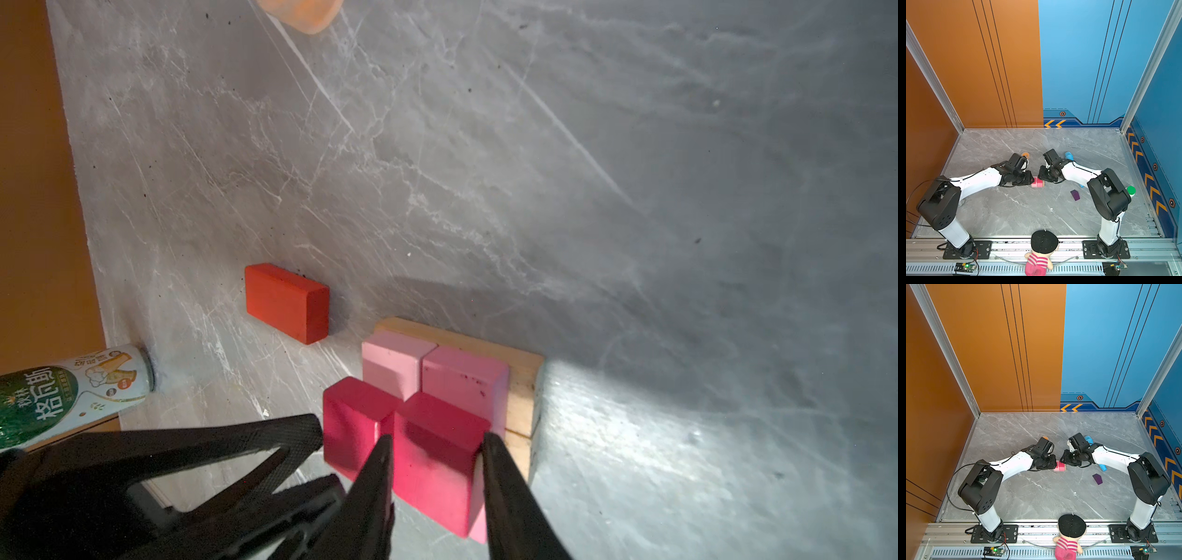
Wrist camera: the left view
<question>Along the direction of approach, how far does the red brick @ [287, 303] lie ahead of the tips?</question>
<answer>0.091 metres.</answer>
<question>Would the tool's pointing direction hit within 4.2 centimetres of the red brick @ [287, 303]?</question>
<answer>No.</answer>
